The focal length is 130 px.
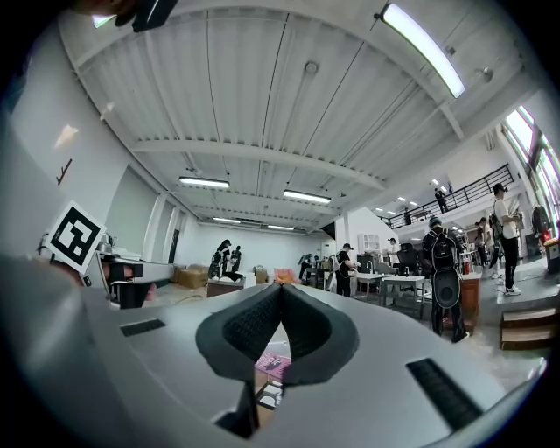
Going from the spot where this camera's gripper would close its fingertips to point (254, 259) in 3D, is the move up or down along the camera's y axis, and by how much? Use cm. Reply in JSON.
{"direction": "down", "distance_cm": 162.8}

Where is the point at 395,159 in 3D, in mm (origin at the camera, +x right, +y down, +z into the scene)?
(2153, -1108, 1837)

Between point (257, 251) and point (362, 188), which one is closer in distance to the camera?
point (362, 188)

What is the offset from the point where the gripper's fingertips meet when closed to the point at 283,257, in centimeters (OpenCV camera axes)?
(16.7, 159.8, 545.6)

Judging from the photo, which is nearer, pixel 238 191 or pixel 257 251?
pixel 238 191

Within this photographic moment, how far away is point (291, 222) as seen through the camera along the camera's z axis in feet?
17.884

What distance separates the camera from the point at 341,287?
271.2cm

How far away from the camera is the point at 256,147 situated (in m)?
2.003

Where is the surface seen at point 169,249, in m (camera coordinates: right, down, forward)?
(-3.858, 1.063, 3.774)

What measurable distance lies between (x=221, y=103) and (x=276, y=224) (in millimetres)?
4629

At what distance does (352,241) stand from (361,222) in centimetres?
122.7

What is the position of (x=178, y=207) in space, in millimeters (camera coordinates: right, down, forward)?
(-3732, -433, 4152)

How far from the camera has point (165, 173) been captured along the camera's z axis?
2736mm

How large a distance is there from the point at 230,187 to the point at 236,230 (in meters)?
2.550

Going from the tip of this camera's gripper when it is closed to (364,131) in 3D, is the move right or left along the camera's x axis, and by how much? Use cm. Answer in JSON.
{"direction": "right", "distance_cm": 123.7}

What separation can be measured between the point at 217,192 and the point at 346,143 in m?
3.469

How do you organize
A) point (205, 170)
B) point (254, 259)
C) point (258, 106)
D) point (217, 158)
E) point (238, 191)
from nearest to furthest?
point (258, 106)
point (217, 158)
point (205, 170)
point (238, 191)
point (254, 259)

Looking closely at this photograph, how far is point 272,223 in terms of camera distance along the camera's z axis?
5.532 meters

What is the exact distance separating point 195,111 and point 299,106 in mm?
1422

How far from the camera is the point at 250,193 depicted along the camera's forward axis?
12.277 feet

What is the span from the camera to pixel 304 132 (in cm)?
171.1

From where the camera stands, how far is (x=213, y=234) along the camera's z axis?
17.309 feet

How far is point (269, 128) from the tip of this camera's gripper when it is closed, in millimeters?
2101

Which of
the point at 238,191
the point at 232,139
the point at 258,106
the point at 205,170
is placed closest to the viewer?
the point at 258,106

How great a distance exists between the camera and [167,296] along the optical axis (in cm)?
213.1

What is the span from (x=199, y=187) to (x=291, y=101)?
133.07 inches
